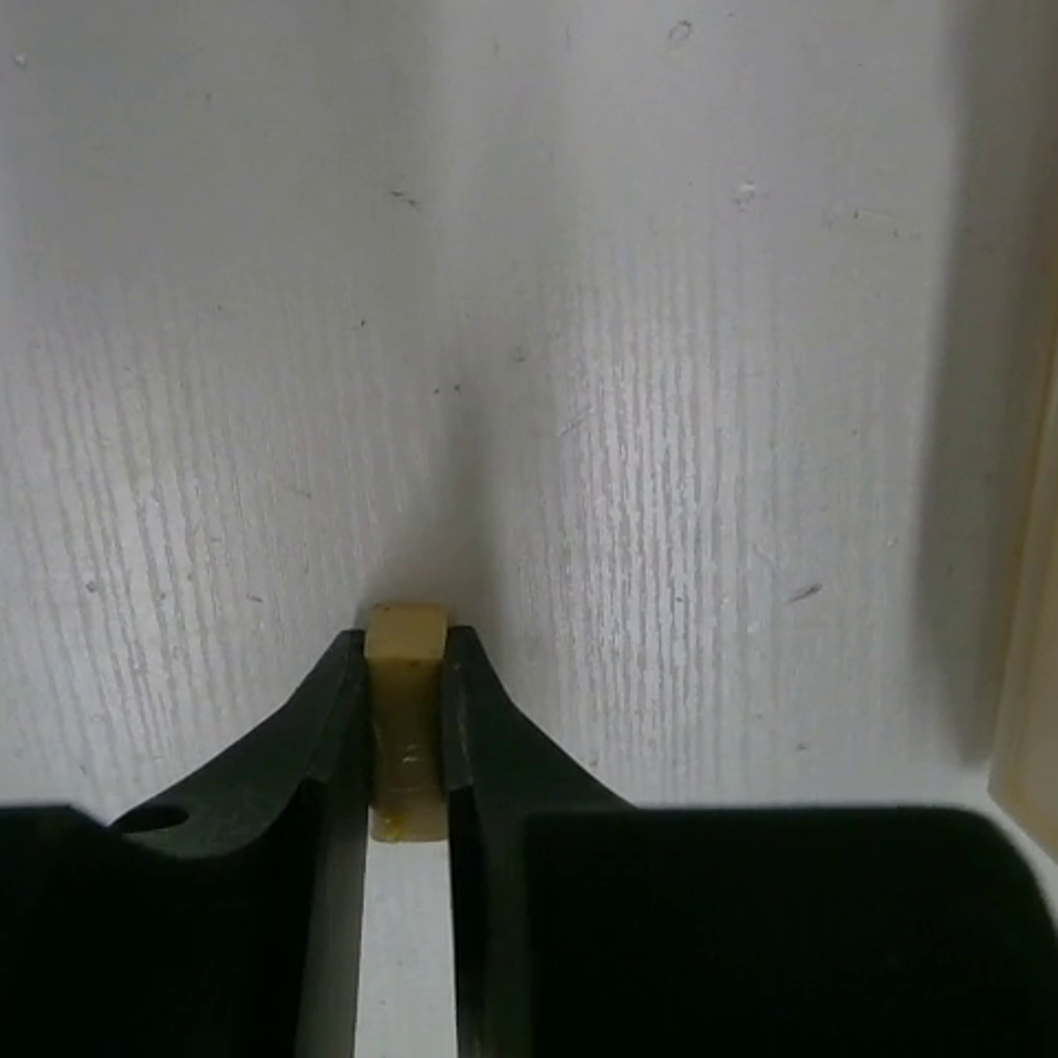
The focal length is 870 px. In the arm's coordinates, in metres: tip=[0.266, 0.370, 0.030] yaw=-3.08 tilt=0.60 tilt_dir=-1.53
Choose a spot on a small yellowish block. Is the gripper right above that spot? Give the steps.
Small yellowish block: pixel (408, 717)
Going straight down, the gripper lands at: (412, 647)
Gap right in the image ≈ 0.000 m
Gap up in the image ≈ -0.003 m
Image right, in the arm's axes = (cos(yaw), sin(yaw)) = (cos(-3.08), sin(-3.08)) = (-0.998, -0.062)
Image up, in the arm's axes = (-sin(yaw), cos(yaw)) = (0.062, -0.998)
Move = gap right · image right + gap up · image up = 0.000 · (-0.998, -0.062) + (-0.003) · (0.062, -0.998) = (0.000, 0.003) m
Goal = tip + move = (0.266, 0.370) + (0.000, 0.003) = (0.266, 0.373) m
Length of the move = √(0.000² + 0.003²) = 0.003 m
Lined up (within 0.02 m)? 0.003 < 0.02, so yes
